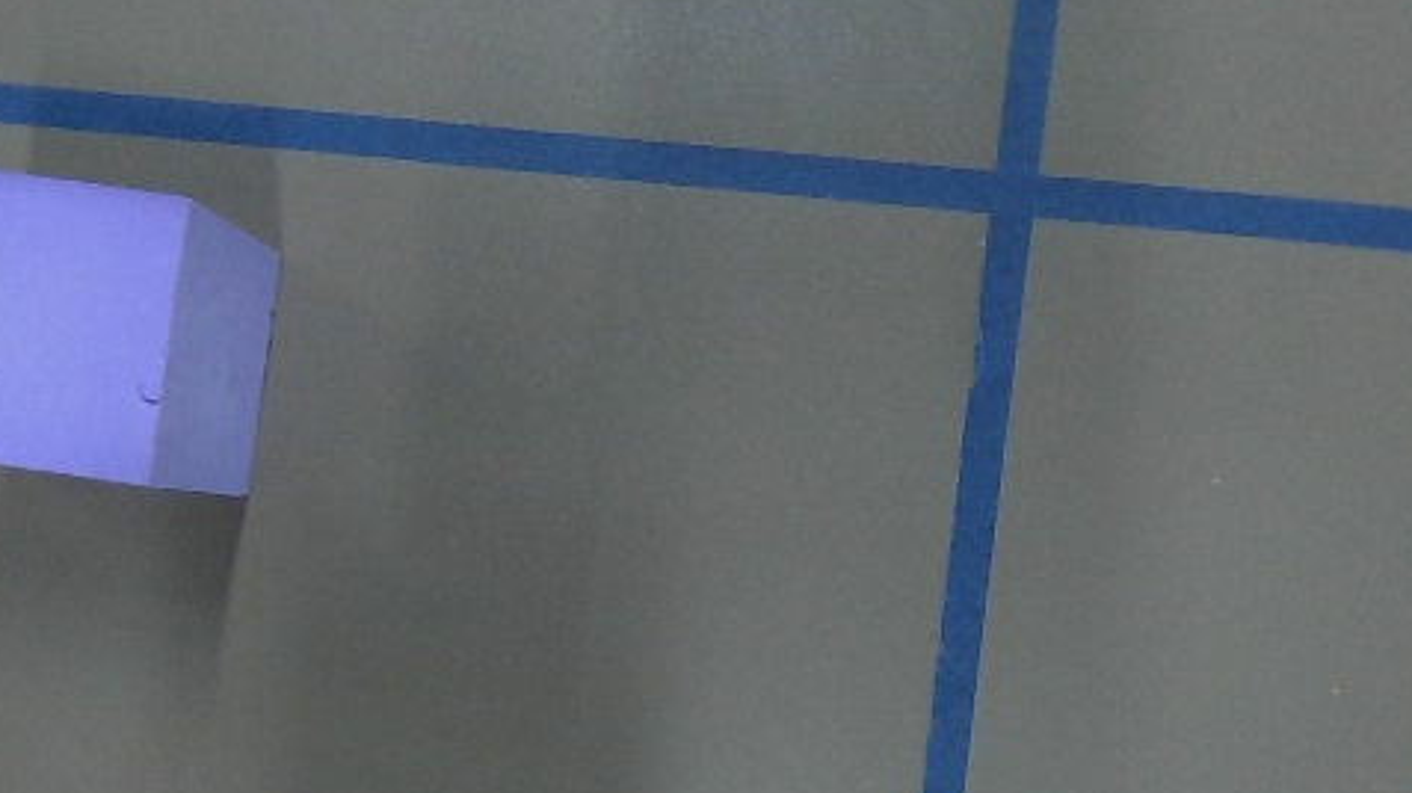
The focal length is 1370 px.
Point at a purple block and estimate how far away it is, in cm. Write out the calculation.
Position in the image: (78, 329)
Edge pixels: (58, 473), (98, 189)
Size in the image = sqrt((98 - 58)^2 + (473 - 189)^2) = 287 px
Physical size: about 5.8 cm
Depth = focal length * physical size / size in the image = 1370 * 5.8 / 287 = 27.7 cm
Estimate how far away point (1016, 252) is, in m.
0.325
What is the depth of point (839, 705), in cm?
32.8
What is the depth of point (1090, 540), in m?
0.324
